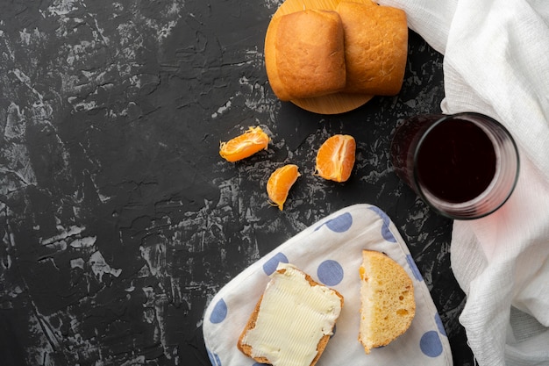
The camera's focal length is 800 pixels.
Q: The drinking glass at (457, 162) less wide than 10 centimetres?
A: Yes.
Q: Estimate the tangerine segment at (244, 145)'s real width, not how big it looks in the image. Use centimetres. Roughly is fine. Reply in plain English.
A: Maybe 2 centimetres.
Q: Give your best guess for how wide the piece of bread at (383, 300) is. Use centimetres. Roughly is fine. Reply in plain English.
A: Maybe 4 centimetres.
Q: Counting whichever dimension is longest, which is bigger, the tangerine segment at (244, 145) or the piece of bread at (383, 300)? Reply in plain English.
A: Probably the piece of bread.
